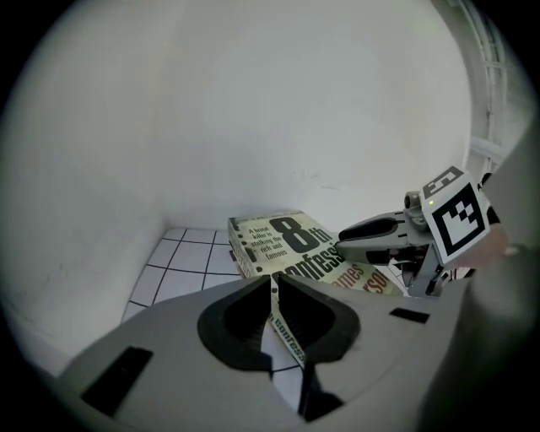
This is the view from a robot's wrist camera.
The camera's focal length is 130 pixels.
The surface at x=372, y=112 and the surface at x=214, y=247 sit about 18 inches from each other.
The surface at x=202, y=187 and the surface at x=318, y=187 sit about 10 inches from each other.
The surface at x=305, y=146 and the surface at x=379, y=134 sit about 9 inches from each other.
